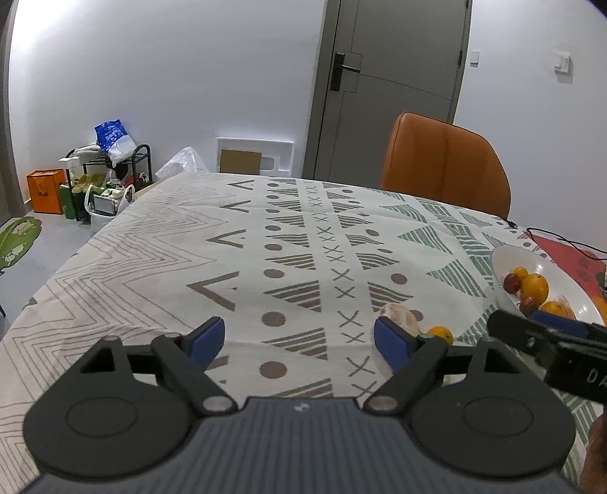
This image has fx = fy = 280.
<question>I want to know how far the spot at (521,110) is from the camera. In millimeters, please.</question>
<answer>862 mm</answer>
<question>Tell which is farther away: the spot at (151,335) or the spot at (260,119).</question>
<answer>the spot at (260,119)</answer>
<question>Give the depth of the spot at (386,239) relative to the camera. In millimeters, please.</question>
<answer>344 mm</answer>
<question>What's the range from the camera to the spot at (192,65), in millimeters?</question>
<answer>1282 mm</answer>
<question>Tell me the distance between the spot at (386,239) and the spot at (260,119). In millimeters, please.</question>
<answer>1418 mm</answer>
